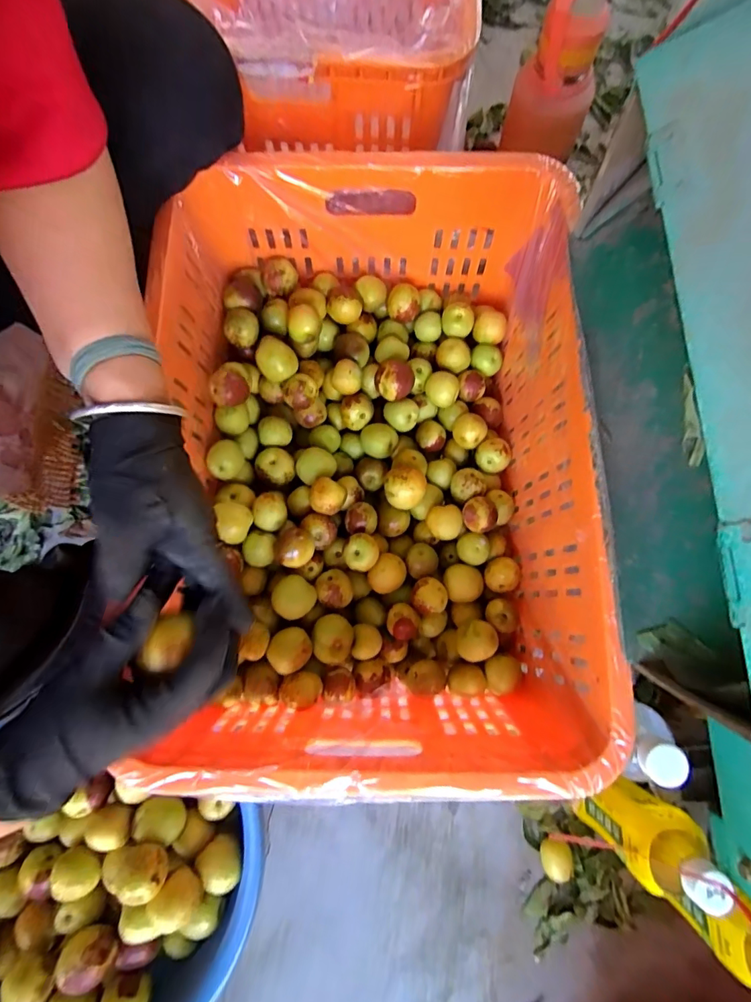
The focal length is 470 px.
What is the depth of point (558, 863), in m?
0.52
